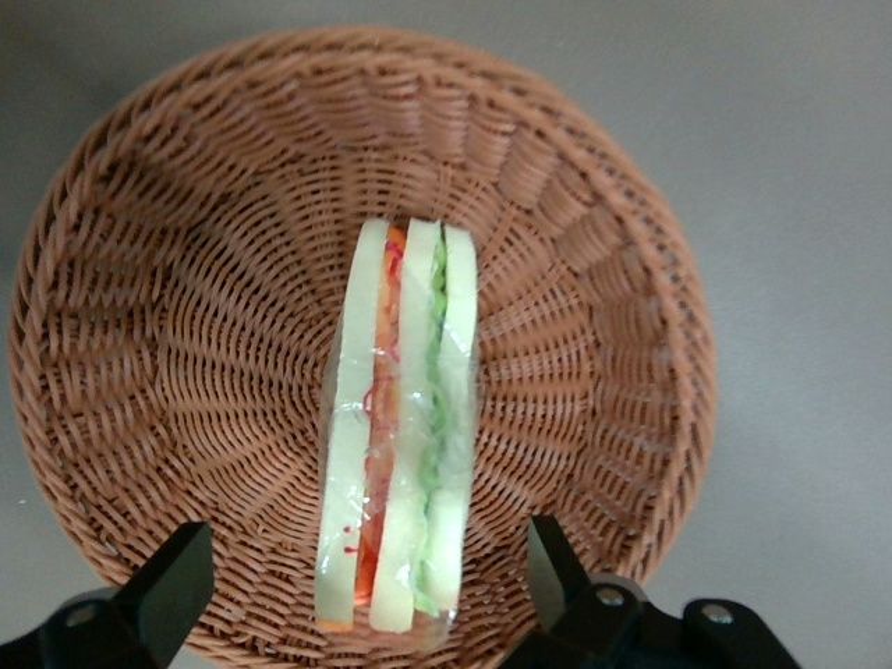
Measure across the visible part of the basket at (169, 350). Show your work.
Actual size ≈ 28.9 cm
Edges: (9, 348), (712, 348)
Size in pixels = 712 - 9 = 703 px
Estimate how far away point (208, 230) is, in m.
0.25
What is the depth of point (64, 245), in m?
0.21
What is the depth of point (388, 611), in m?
0.17
